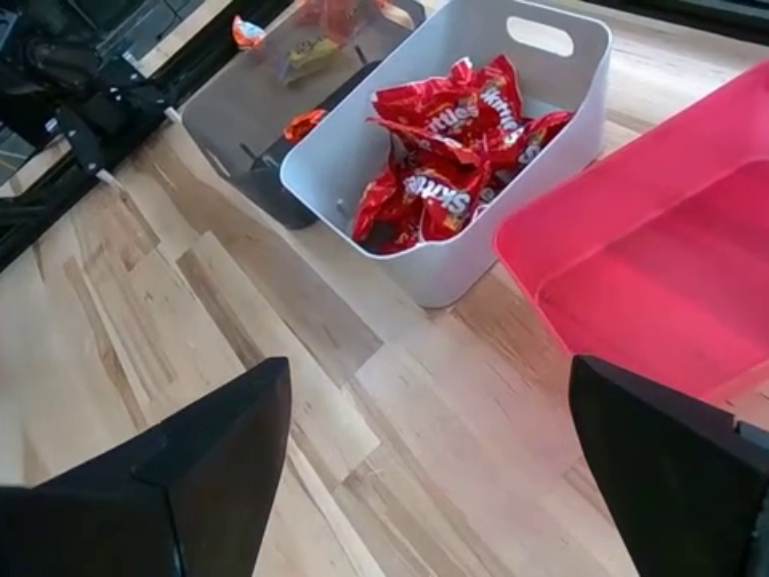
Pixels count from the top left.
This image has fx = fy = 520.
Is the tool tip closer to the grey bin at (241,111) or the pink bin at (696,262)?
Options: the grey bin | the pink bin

the pink bin

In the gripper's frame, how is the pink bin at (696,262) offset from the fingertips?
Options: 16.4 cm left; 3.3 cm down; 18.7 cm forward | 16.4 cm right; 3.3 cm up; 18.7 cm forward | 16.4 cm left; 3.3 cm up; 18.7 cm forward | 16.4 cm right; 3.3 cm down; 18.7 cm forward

16.4 cm right; 3.3 cm down; 18.7 cm forward

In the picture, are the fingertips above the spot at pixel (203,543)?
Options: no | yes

yes

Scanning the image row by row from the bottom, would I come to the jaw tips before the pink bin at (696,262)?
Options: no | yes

yes

